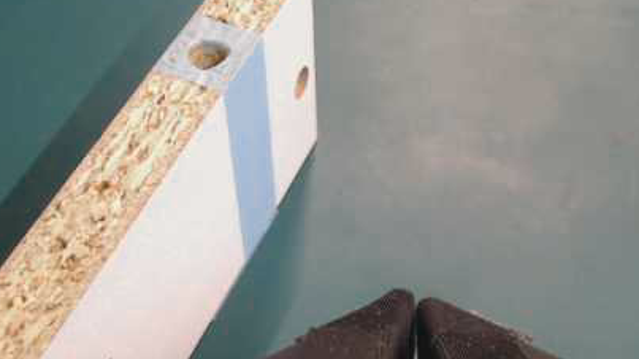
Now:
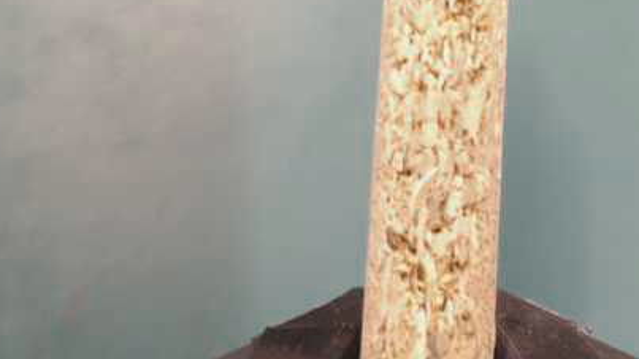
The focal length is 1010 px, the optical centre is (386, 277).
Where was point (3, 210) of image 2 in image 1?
out of view
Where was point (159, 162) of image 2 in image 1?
out of view
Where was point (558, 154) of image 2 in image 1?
out of view
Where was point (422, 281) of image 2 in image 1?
out of view
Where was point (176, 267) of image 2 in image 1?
out of view
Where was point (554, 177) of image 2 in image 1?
out of view
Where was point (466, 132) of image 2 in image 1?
out of view
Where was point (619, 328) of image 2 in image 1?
out of view
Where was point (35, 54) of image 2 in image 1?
out of view
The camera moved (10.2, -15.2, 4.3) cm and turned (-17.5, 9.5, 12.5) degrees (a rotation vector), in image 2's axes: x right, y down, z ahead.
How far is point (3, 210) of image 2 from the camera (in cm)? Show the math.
In image 1: out of view, so can't triangulate
Depth ≈ 21.4 cm
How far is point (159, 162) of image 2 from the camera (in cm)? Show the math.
In image 1: out of view, so can't triangulate
Depth ≈ 22.1 cm
